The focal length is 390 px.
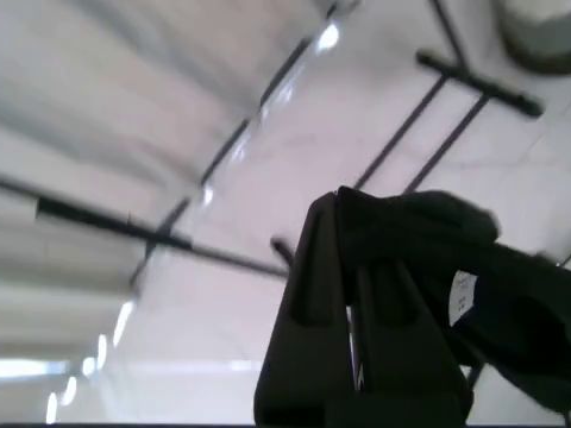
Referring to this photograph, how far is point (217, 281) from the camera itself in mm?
1378

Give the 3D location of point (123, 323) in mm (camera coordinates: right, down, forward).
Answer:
(-687, 469, 1655)

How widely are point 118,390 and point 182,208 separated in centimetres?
76.1

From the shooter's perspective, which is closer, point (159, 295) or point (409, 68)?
point (409, 68)

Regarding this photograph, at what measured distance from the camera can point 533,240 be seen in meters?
0.807

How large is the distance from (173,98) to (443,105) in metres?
0.886

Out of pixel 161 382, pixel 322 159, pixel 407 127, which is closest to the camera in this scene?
pixel 407 127

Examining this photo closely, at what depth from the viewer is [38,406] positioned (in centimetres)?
173.0

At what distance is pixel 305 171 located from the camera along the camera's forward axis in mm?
1279

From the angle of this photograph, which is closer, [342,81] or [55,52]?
[55,52]

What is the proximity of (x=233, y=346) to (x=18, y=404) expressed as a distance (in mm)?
1122

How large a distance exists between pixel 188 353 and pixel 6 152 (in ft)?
2.801

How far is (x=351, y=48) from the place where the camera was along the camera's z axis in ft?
4.324

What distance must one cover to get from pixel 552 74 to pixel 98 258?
1608mm

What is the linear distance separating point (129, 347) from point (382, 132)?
129.2cm

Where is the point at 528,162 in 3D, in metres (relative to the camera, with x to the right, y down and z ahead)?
(0.566, -0.120, 0.860)

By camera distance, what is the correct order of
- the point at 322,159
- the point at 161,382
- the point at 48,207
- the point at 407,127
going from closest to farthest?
the point at 48,207 → the point at 407,127 → the point at 322,159 → the point at 161,382

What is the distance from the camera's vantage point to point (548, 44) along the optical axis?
0.717m

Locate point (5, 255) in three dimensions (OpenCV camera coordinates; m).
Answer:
(-0.951, 0.140, 1.341)

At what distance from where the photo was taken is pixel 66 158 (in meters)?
1.251

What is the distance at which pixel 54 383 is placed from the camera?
1676mm

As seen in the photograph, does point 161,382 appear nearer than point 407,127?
No

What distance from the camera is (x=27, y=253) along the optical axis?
1.386 m
